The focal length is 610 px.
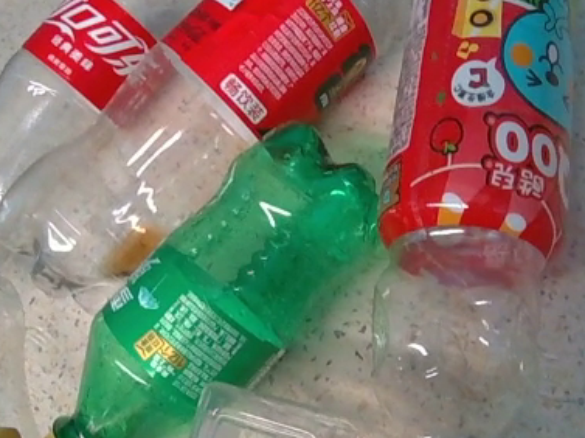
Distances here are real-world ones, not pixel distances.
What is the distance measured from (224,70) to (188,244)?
7.0 cm

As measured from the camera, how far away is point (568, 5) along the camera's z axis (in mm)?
208

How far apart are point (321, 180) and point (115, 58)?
14.7cm

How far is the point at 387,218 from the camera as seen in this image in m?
0.197

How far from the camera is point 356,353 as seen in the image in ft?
0.759

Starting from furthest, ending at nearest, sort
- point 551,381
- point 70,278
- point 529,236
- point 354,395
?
1. point 70,278
2. point 354,395
3. point 551,381
4. point 529,236

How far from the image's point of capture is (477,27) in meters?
0.197

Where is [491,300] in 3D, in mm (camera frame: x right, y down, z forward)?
(59, 24, 178)

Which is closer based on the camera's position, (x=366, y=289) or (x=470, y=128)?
(x=470, y=128)

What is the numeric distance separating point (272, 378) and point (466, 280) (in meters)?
0.098

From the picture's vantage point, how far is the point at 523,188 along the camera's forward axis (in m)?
0.175

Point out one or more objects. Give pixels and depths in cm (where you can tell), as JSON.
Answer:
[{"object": "red-capped Coca-Cola bottle", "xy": [93, 48], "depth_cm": 29.5}, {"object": "white-capped clear bottle", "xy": [450, 367]}, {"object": "green bottle", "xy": [233, 281], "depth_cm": 20.3}, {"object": "gold-capped red-label bottle", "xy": [280, 25], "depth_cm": 23.5}]

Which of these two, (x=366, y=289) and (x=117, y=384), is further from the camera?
(x=366, y=289)

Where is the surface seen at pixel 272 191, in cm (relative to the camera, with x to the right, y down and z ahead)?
(-0.7, -0.9, 20.8)

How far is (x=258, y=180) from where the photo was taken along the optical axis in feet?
0.690

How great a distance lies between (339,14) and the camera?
0.784ft

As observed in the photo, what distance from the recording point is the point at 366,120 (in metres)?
0.278

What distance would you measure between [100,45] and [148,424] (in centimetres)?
18.2
